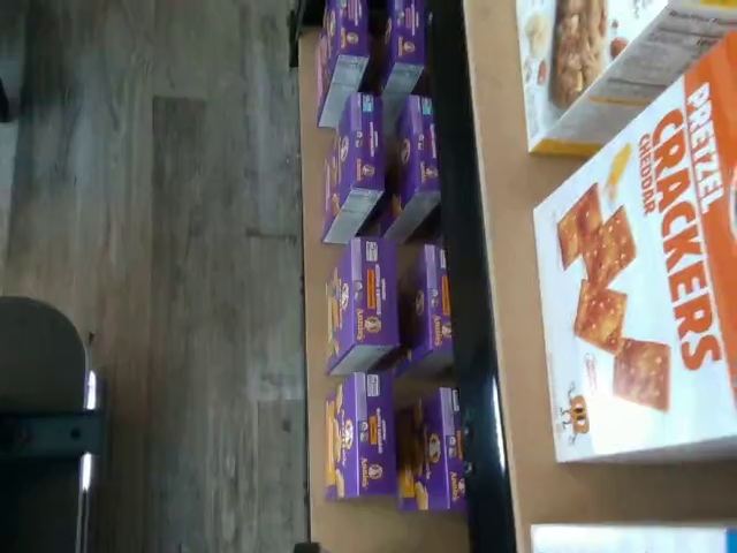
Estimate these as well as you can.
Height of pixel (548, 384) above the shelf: 0 millimetres
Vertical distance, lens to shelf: 335 millimetres
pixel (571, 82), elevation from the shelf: 53 millimetres
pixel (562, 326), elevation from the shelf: 23 millimetres
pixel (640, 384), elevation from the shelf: 79 millimetres
